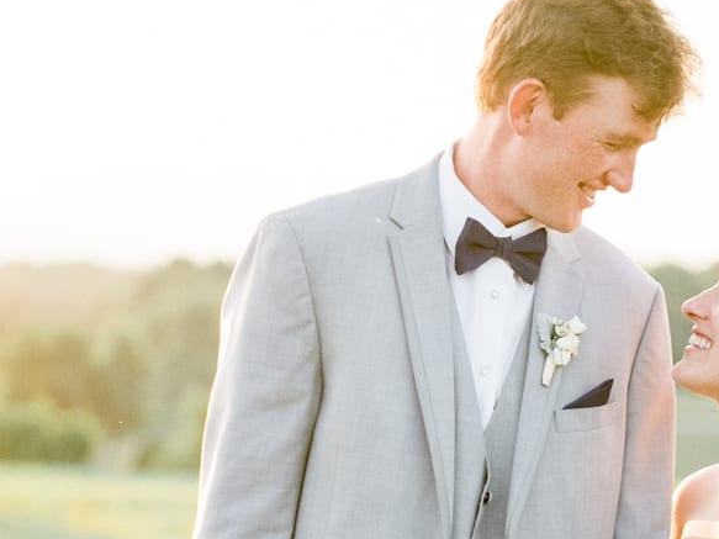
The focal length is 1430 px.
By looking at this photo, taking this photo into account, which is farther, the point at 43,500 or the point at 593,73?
the point at 43,500

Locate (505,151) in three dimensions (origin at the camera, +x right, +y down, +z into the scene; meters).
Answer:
(0.24, -0.19, 2.34)

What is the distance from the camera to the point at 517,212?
235 centimetres

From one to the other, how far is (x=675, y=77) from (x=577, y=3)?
7.8 inches

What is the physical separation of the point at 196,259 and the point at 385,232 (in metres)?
8.43

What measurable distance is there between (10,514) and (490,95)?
28.9 ft

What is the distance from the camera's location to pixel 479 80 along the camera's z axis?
2426 mm

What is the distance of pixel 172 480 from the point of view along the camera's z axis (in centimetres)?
1144

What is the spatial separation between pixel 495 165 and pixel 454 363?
35 cm

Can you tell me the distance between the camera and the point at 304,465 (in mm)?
2254

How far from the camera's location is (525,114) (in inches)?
89.7

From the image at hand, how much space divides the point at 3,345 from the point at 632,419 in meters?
10.2

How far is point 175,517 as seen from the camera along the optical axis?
10102 millimetres

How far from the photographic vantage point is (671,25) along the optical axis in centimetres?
229

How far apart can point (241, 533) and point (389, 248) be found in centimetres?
50

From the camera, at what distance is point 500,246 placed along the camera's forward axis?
2307 mm

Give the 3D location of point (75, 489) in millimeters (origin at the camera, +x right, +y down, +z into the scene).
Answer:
(-2216, 1715, 11091)

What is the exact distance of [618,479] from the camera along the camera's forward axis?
2.32 m

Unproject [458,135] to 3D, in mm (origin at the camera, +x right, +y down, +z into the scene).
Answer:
(170, -231, 2478)
